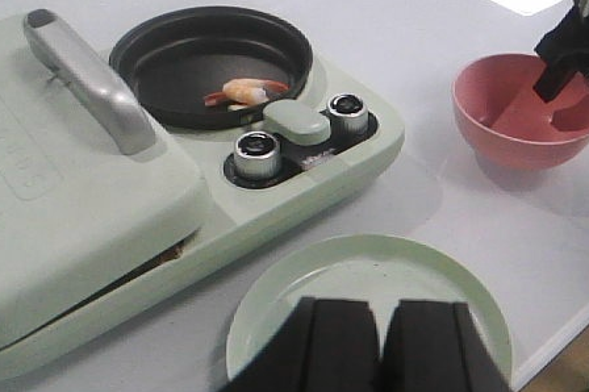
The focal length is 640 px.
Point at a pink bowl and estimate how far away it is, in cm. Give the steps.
Pixel: (484, 91)
Endpoints: (453, 83), (588, 140)
Size in pixels = √((588 - 453)² + (140 - 83)²) = 147 px
True size ≈ 13.5 cm
Depth = focal length · true size / size in pixels = 640 · 13.5 / 147 = 58.8 cm
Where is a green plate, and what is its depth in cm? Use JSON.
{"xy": [379, 271], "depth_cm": 48.3}
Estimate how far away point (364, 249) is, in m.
0.487
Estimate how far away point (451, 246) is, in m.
0.514
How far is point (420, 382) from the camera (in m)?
0.086
